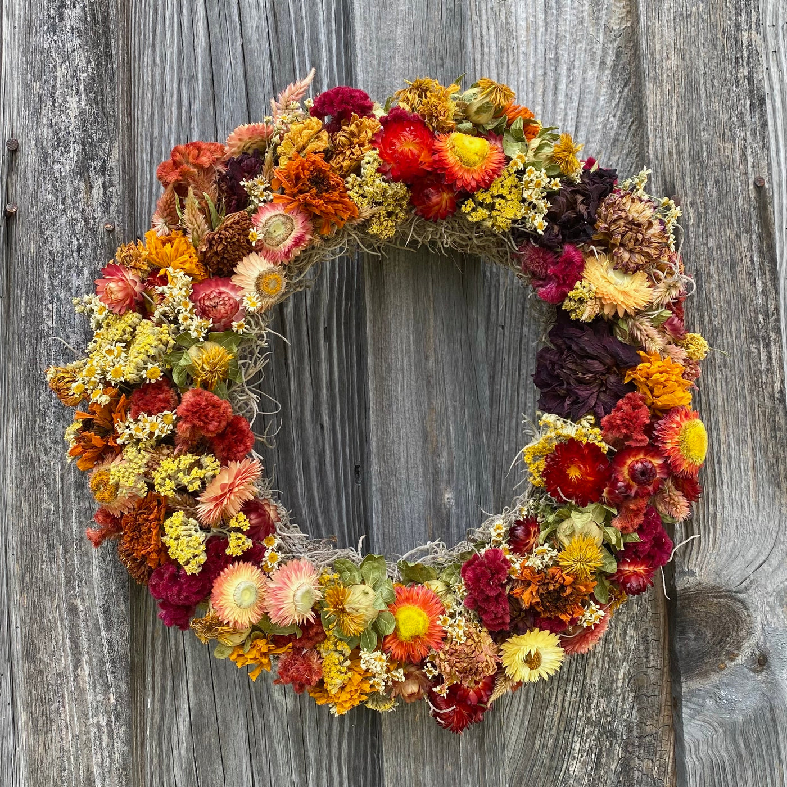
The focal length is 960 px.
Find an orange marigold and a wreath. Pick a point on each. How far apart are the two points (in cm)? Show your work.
Orange marigold: at (143, 537), depth ≈ 56.8 cm
Wreath: at (216, 358), depth ≈ 57.0 cm
Offset in the image plane ≈ 11.4 cm
Depth offset = 57.0 - 56.8 = 0.2 cm
Straight-line distance = sqrt(offset in the image plane^2 + depth offset^2) = sqrt(11.4^2 + 0.2^2) = 11.4 cm
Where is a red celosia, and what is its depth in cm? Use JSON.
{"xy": [488, 588], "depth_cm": 56.7}
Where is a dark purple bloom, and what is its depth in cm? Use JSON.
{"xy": [582, 369], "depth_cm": 58.0}
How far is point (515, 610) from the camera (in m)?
0.58
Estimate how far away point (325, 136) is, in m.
0.57
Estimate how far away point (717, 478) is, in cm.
65.4
